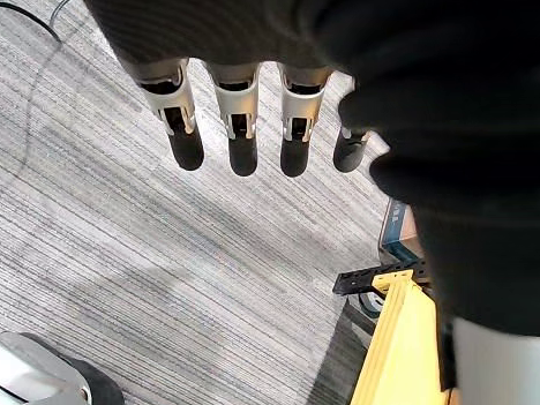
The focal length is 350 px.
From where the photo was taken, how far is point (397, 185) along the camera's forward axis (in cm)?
5.6

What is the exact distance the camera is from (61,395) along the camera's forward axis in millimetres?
204

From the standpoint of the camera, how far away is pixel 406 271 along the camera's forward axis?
0.600 metres

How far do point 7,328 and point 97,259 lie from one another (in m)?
0.138

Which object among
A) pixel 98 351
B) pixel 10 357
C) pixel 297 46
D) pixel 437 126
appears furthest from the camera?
pixel 98 351

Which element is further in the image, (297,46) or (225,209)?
(225,209)

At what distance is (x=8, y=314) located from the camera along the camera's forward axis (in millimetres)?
467

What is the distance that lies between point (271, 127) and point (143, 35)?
0.710 metres

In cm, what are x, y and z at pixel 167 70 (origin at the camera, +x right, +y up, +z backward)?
(-3.0, 3.8, -10.5)

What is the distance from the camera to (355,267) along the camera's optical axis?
2.585 ft

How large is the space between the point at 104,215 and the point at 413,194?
0.582 meters

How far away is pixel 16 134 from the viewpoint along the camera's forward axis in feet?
1.753

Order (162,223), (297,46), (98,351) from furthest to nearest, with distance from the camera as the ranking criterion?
(162,223) > (98,351) > (297,46)

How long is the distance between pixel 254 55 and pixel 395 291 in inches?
23.07

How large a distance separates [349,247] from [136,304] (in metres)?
0.468

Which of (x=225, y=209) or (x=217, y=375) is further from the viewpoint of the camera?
(x=225, y=209)

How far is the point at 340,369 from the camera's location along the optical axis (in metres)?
0.690

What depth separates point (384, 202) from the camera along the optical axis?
90.5cm

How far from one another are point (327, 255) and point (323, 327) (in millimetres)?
151

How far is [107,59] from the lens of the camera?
2.091ft

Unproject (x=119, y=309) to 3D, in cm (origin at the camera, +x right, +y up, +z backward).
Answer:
(-23.1, -16.5, -53.0)

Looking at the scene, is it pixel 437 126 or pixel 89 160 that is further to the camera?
pixel 89 160

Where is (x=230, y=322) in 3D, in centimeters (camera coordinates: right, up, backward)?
(-7.1, -21.3, -60.7)
